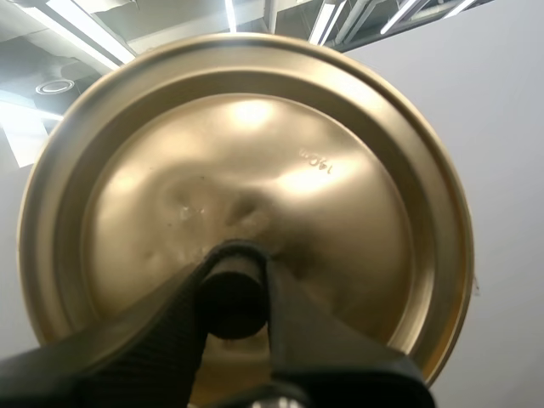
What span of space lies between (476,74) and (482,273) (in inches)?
9.91

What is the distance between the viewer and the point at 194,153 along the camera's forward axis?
0.136 metres

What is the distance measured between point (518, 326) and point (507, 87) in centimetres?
31.6

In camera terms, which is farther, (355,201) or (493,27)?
(493,27)

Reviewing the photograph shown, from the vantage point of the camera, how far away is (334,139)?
0.137 metres

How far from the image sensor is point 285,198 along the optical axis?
136 mm

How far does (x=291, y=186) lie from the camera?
0.445ft

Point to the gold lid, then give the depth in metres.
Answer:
(255,196), 0.136 metres

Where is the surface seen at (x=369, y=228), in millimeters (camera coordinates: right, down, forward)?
(38, 10, 136)

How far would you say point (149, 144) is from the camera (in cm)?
13.7

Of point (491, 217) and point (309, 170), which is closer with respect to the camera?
point (309, 170)

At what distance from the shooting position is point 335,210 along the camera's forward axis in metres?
0.136

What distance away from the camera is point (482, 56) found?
392 millimetres

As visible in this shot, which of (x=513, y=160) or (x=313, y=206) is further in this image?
(x=513, y=160)

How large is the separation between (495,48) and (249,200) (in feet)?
1.364

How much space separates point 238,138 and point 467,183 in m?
0.377

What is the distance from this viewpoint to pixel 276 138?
136 mm

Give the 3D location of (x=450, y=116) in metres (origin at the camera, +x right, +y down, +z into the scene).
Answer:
(0.210, -0.105, 0.401)
